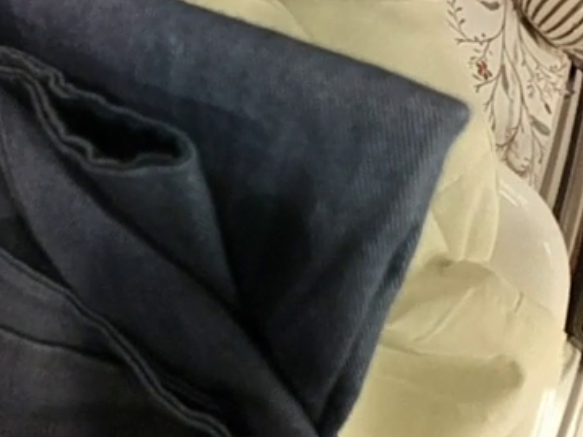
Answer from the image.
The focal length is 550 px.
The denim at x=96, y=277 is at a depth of 10 centimetres.
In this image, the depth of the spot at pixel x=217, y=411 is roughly 9 centimetres.
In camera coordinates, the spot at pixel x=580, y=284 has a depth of 35 centimetres.
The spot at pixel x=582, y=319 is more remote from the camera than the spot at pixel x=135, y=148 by 25 centimetres.
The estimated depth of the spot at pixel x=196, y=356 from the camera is 9 centimetres.
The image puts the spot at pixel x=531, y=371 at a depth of 16 centimetres.
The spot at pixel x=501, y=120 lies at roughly 38 centimetres from the camera.
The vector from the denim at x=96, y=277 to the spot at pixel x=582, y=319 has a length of 35 centimetres.
